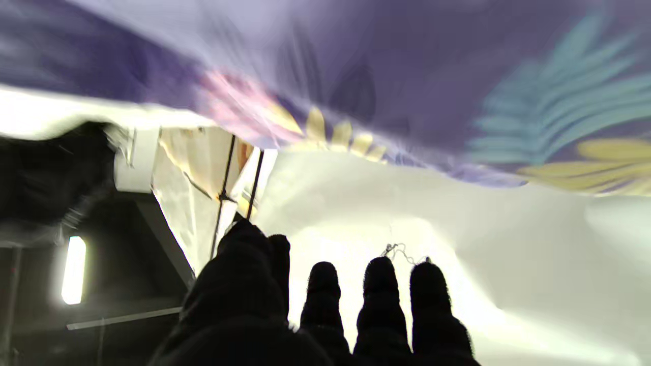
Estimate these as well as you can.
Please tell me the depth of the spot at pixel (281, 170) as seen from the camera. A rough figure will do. Roughly 37 inches from the viewpoint.
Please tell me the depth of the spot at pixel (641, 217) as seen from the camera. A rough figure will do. Roughly 17 inches from the viewpoint.
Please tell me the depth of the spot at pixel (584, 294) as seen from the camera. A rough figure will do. Roughly 19 inches from the viewpoint.
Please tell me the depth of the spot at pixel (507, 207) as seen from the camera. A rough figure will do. Roughly 21 inches from the viewpoint.
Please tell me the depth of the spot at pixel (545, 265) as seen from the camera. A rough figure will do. Roughly 20 inches from the viewpoint.
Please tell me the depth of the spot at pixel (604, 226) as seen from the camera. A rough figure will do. Roughly 18 inches from the viewpoint.
